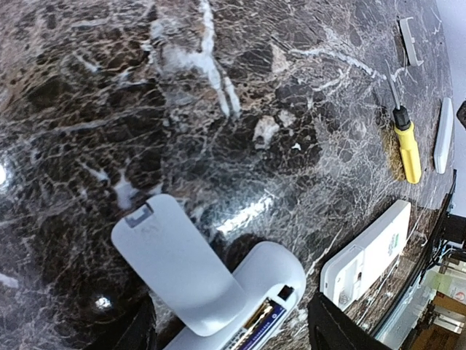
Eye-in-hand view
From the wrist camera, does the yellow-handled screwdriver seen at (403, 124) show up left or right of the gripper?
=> From what I can see, right.
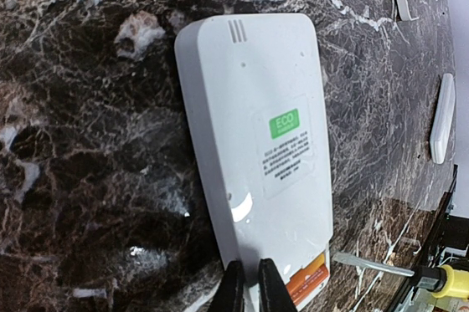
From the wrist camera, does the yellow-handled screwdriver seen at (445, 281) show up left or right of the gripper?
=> From what I can see, right.
